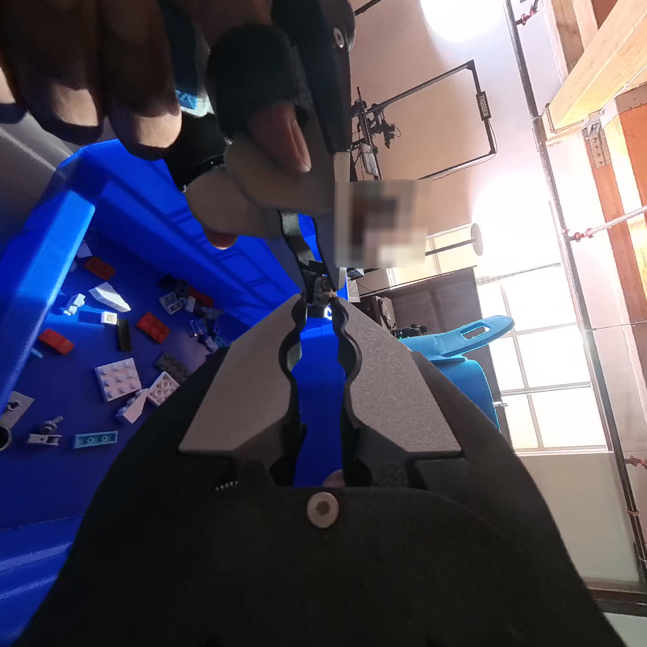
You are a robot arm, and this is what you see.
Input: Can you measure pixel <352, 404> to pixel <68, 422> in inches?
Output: 7.2in
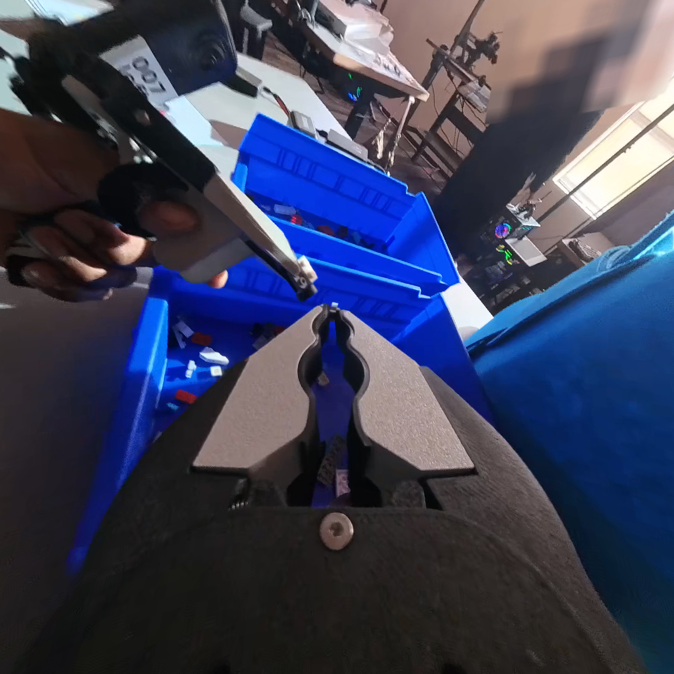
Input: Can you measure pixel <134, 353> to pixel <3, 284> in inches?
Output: 5.7in
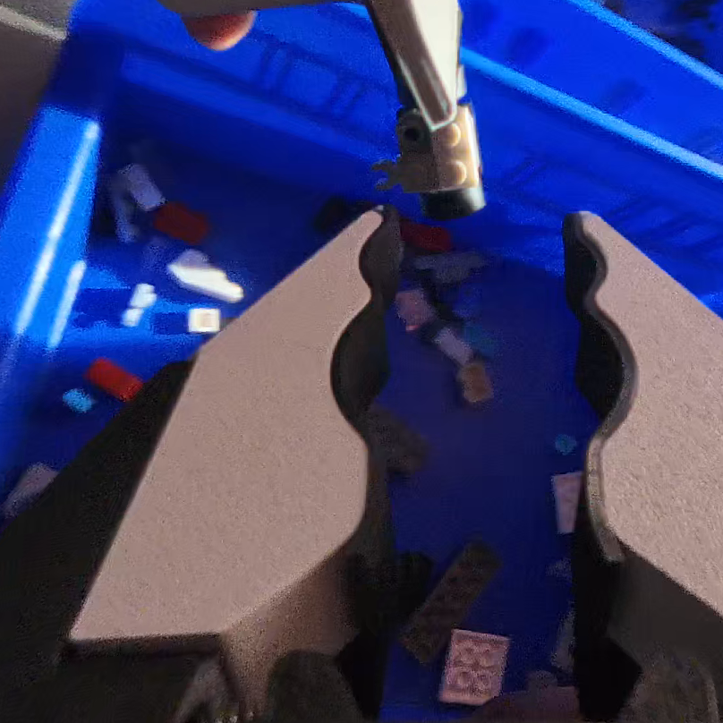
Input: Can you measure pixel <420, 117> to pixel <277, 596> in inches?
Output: 4.0in
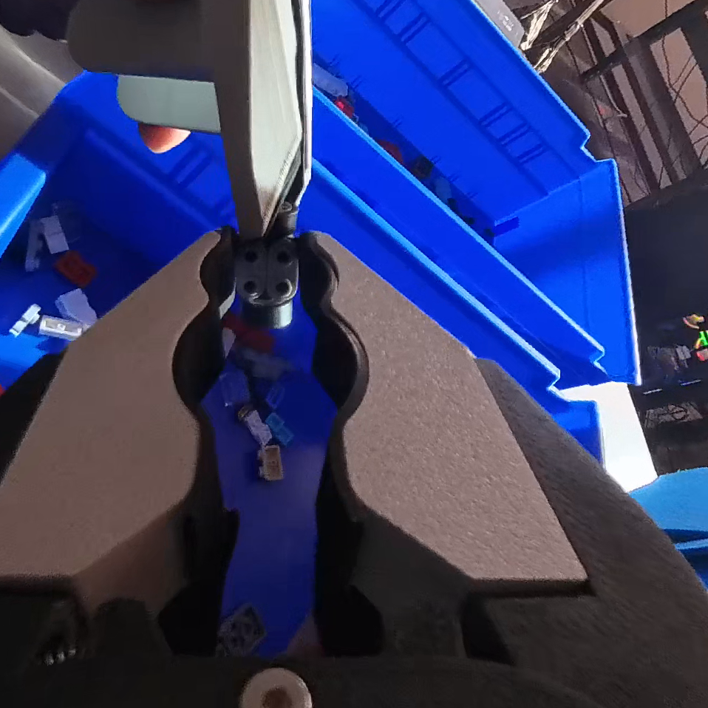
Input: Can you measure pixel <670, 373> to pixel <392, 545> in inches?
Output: 95.4in
